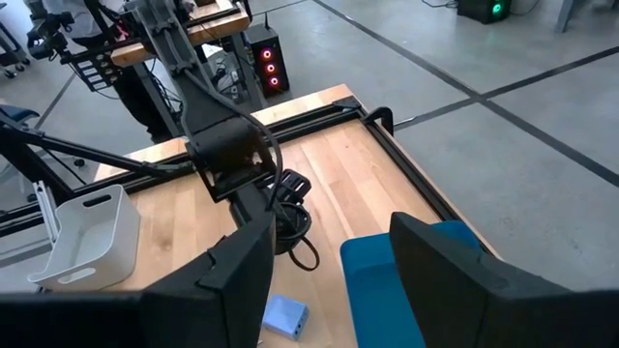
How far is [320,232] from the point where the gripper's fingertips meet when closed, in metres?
0.467

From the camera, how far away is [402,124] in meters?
2.141

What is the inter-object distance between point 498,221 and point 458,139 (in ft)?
2.072

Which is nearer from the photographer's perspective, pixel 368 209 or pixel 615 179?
pixel 368 209

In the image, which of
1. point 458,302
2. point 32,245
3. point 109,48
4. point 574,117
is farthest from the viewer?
point 574,117

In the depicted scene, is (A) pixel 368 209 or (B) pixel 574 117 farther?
(B) pixel 574 117

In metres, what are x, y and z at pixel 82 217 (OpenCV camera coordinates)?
(-0.475, 0.096, 0.657)

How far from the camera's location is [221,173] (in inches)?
14.06

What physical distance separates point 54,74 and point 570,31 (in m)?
5.806

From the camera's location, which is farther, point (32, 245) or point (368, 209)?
point (32, 245)

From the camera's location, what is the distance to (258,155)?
1.215ft

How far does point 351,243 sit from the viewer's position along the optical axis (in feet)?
1.528

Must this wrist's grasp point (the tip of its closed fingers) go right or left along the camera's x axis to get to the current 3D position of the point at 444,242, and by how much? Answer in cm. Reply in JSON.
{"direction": "right", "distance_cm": 2.4}

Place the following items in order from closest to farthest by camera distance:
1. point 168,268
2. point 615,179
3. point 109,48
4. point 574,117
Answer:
1. point 168,268
2. point 615,179
3. point 109,48
4. point 574,117

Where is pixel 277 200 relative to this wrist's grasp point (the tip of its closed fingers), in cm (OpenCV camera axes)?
(-4.6, 1.5, 25.6)

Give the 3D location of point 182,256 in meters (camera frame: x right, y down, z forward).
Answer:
(-0.235, 0.160, 0.586)

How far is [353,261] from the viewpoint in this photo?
0.486 m

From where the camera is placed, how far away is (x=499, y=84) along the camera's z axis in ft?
7.465

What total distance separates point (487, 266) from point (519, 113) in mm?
2378

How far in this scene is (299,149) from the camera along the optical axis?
757 mm

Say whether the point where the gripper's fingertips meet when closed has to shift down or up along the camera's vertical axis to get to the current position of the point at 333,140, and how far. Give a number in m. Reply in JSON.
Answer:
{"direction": "up", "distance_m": 0.092}

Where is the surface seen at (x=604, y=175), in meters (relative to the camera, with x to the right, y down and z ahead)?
(1.472, 0.021, 1.546)

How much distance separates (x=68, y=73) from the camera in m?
4.088

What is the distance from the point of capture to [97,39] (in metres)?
1.779

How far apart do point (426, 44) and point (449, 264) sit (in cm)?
330.2

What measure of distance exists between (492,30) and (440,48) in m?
0.575

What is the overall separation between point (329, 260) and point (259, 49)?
7.466ft
